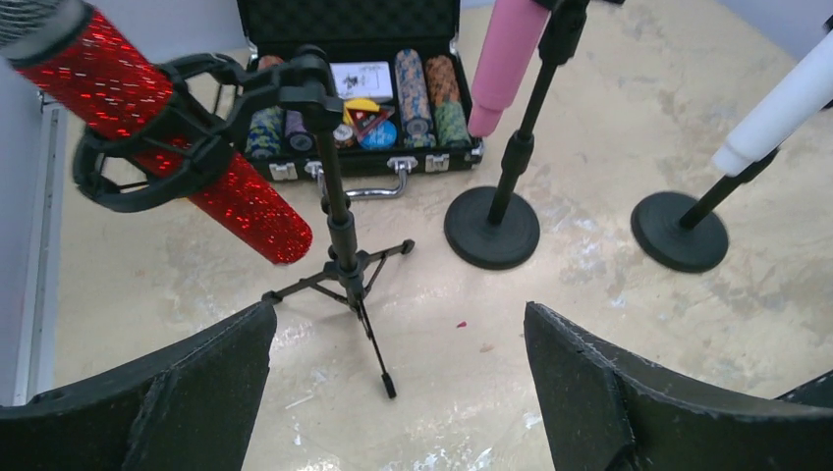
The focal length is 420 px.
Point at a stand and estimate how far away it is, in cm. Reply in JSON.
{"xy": [684, 240], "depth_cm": 48.3}
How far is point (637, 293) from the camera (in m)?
0.459
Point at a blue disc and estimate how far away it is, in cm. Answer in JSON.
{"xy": [380, 139], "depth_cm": 53.6}
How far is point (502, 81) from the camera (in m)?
0.281
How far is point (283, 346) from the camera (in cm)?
41.0
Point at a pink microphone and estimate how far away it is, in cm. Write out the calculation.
Location: (522, 31)
Edges: (479, 59), (523, 75)
Size in the image = √((523 − 479)² + (75 − 59)²) = 47 px
Physical size ≈ 3.0 cm
Distance = focal length × physical size ÷ size in the image = 420 × 3.0 ÷ 47 = 26.8 cm
